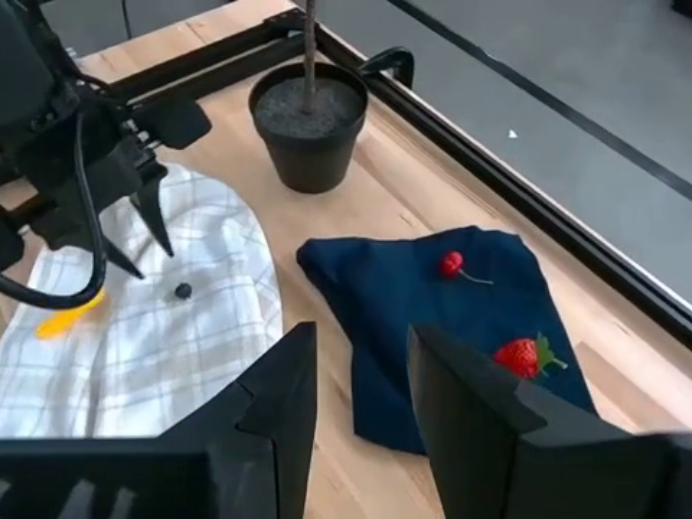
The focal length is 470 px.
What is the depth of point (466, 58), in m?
2.069
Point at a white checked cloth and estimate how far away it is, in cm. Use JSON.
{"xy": [110, 381], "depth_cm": 39.0}
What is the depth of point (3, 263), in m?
0.288
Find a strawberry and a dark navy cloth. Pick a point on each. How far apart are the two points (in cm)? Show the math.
Strawberry: pixel (524, 355), depth ≈ 38.7 cm
Dark navy cloth: pixel (379, 281), depth ≈ 42.2 cm
Gap across the image ≈ 13.0 cm
Depth gap = 42.2 − 38.7 = 3.5 cm
Distance = √(gap across the image² + depth gap²) = √(13.0² + 3.5²) = 13.5 cm
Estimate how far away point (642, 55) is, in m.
2.072
